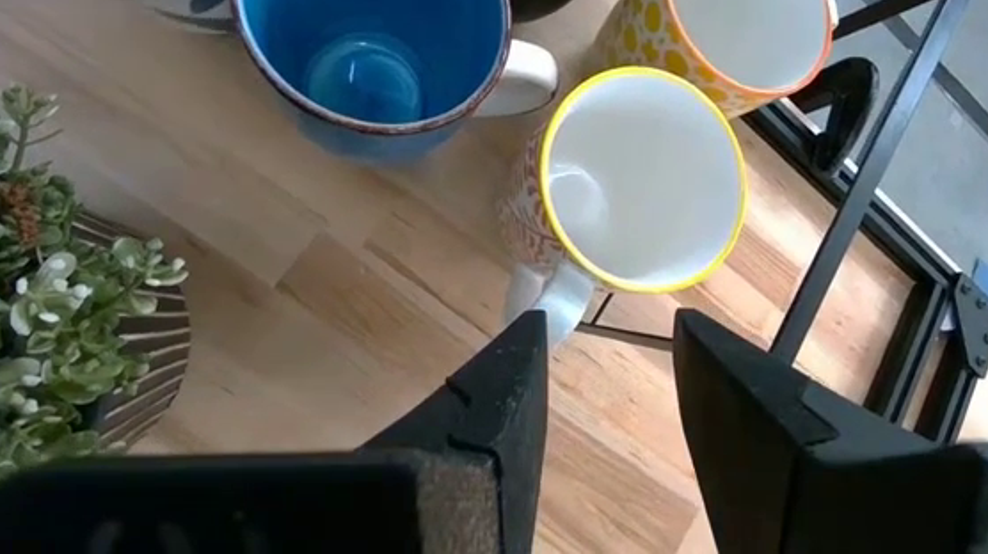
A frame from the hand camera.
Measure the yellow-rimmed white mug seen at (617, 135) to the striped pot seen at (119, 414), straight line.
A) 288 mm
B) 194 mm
B) 194 mm
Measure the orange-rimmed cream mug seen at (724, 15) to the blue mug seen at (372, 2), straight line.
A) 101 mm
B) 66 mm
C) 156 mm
C) 156 mm
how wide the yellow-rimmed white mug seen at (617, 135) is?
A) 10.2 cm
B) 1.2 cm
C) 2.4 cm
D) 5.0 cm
A) 10.2 cm
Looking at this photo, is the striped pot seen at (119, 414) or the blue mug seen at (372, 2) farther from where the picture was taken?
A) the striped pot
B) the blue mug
B) the blue mug
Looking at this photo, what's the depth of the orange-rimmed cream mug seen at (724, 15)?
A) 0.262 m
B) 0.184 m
A) 0.262 m
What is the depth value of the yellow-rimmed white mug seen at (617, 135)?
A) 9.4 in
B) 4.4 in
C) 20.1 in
A) 9.4 in
